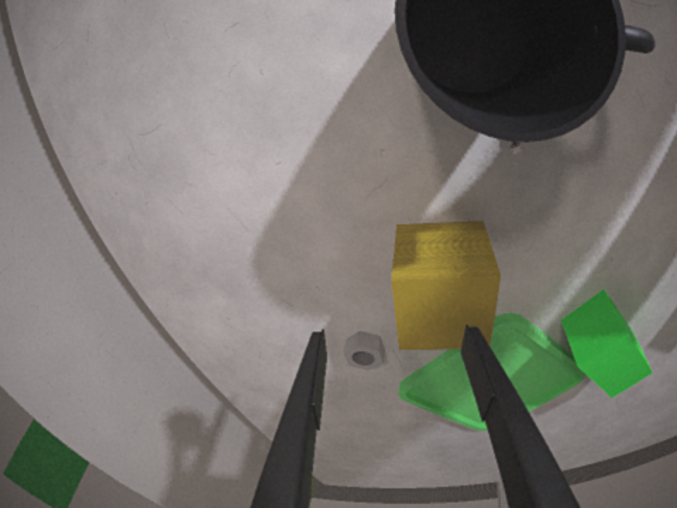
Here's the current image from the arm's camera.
- The spot at pixel (x=590, y=388) is how far from the camera, in millimeters? Number only.
= 290
- So how far away from us is the spot at pixel (x=395, y=353) in this picture, in millimeters? Number only.
= 300
- Work out how far the tray at pixel (x=518, y=361) is from the camera's viewpoint. I need it in millimeters. Number only.
= 276
- Could you tell me how far apart the spot at pixel (x=373, y=43) and the nut at pixel (x=368, y=345) really are, in millimeters? Number only.
= 227
- Which is further off, the mug at pixel (x=518, y=61) or the nut at pixel (x=368, y=345)?
= nut
- Hey, which is nearer the camera, the block at pixel (x=443, y=284) or the spot at pixel (x=343, y=280)?
= block at pixel (x=443, y=284)
- At what distance from the camera does the spot at pixel (x=398, y=79) appear, in millimeters? Number only.
= 169
